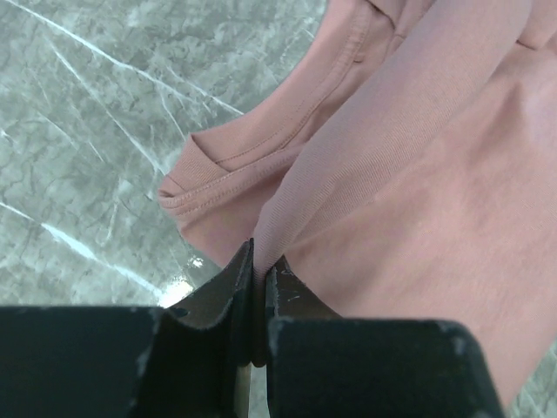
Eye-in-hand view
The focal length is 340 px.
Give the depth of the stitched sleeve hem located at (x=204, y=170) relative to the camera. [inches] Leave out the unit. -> 7
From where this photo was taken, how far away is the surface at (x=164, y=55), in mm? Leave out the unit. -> 193
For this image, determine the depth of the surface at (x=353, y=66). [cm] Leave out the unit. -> 20
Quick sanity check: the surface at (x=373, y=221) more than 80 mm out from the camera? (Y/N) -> Y
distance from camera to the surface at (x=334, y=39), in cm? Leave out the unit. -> 20
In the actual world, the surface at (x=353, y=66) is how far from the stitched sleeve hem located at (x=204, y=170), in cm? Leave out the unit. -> 11
